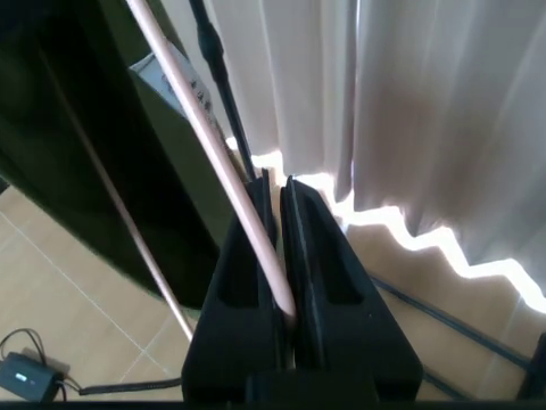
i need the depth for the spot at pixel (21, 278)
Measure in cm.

131.7 centimetres from the camera.

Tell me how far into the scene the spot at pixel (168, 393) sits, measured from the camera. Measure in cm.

Close to 104.0 centimetres.

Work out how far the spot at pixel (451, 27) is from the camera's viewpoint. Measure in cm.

About 59.6 centimetres.

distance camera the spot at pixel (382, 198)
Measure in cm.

109.9 centimetres, roughly.

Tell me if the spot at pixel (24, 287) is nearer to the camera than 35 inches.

no

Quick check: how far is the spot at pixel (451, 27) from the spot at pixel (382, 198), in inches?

About 22.4 inches, straight-line.

